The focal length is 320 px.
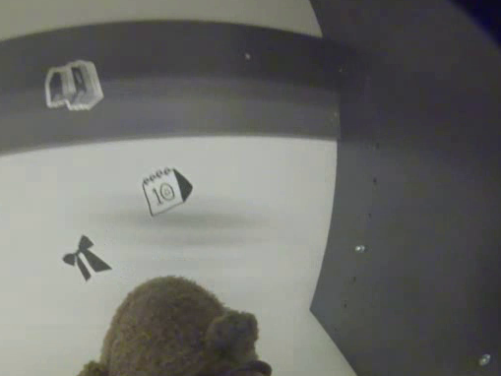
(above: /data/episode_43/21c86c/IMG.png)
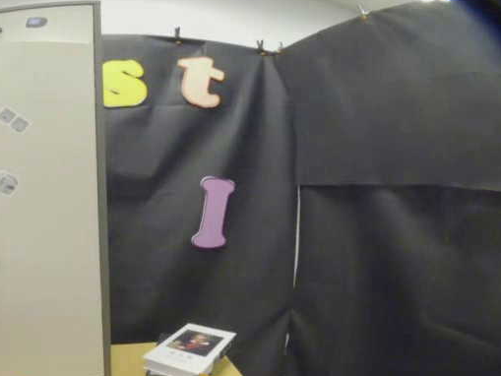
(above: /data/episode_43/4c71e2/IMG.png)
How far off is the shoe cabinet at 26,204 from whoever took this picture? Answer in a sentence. The camera sees the shoe cabinet at 26,204 at a depth of 43.0cm.
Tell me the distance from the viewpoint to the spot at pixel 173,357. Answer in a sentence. The camera sees the spot at pixel 173,357 at a depth of 73.3cm.
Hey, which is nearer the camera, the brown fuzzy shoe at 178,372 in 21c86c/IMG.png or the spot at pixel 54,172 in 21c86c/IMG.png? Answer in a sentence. Comparing the brown fuzzy shoe at 178,372 in 21c86c/IMG.png with the spot at pixel 54,172 in 21c86c/IMG.png, the nearer to the camera is the brown fuzzy shoe at 178,372 in 21c86c/IMG.png.
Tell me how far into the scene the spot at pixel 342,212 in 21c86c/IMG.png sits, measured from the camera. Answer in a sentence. Seen from the camera, the spot at pixel 342,212 in 21c86c/IMG.png lies at a depth of 31.3cm.
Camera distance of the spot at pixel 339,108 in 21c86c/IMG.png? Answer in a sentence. The spot at pixel 339,108 in 21c86c/IMG.png has a depth from the camera of 30.2cm.
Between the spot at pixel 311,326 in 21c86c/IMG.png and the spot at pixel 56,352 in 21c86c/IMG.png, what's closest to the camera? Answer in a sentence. Of the spot at pixel 311,326 in 21c86c/IMG.png and the spot at pixel 56,352 in 21c86c/IMG.png, nearest the camera position is the spot at pixel 56,352 in 21c86c/IMG.png.
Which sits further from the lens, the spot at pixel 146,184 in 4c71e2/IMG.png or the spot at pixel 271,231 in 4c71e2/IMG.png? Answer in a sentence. Of the pair the spot at pixel 271,231 in 4c71e2/IMG.png and the spot at pixel 146,184 in 4c71e2/IMG.png, the one farther out is the spot at pixel 271,231 in 4c71e2/IMG.png.
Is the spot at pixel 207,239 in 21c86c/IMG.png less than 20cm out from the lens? No
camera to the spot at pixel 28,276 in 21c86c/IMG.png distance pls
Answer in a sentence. The depth of the spot at pixel 28,276 in 21c86c/IMG.png is 23.1cm.
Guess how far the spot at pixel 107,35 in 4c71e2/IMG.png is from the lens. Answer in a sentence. The camera's distance to the spot at pixel 107,35 in 4c71e2/IMG.png comes out to 113.1cm.
